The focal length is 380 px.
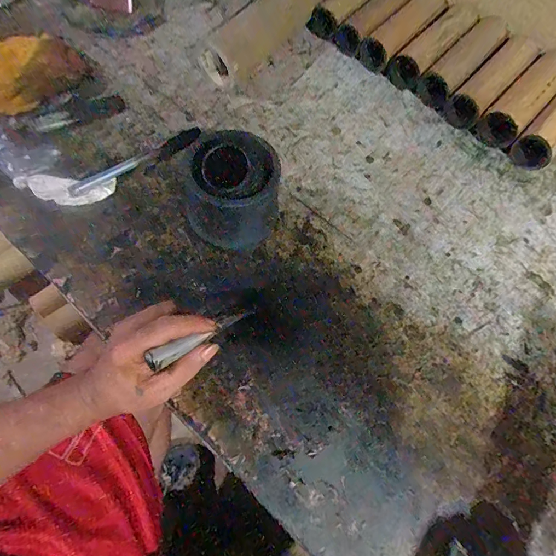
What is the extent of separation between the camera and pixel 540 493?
0.378 meters

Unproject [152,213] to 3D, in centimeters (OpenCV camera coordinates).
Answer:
(-15.6, -8.0, 46.8)

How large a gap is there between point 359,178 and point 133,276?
1.063 feet

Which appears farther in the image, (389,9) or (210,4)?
(210,4)

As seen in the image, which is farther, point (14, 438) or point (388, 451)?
point (388, 451)

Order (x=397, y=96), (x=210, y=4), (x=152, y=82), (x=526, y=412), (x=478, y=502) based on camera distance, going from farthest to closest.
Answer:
(x=210, y=4) → (x=397, y=96) → (x=152, y=82) → (x=526, y=412) → (x=478, y=502)

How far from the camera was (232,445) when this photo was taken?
1.234 ft

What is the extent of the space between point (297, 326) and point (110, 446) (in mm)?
268

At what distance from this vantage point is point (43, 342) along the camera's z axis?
0.897 m

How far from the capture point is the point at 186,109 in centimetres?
54.0

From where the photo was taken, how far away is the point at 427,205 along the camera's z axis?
0.511 m

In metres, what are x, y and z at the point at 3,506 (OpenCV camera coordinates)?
(-0.266, 0.222, 0.365)

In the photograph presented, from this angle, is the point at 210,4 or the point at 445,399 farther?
the point at 210,4

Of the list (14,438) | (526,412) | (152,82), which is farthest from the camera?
(152,82)

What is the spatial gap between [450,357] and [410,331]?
5.1 centimetres

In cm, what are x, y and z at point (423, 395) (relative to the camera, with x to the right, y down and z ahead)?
(15.8, 12.9, 41.0)

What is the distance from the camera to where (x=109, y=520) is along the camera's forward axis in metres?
0.417

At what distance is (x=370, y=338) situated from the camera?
0.432m

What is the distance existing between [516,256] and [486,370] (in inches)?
6.38

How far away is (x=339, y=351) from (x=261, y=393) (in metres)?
0.099

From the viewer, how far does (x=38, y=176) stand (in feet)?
1.541

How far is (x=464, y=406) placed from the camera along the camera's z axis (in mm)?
407

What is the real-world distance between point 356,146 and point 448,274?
0.736ft
